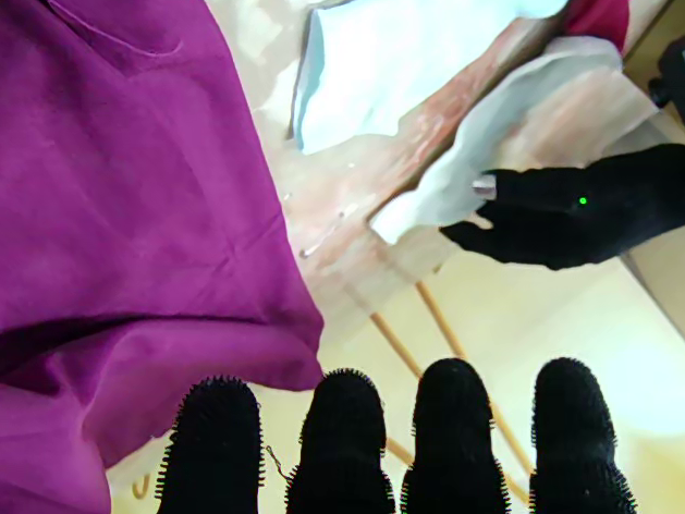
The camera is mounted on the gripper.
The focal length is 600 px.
The scene depth at the surface at (71, 247) is twenty-one centimetres.
Relative to the surface at (252, 149), the surface at (611, 92) is further back by twenty-eight centimetres.
The estimated distance from the surface at (252, 149) to the surface at (611, 92) is forty-one centimetres.
From the lens, the surface at (457, 195) is about forty-five centimetres away.
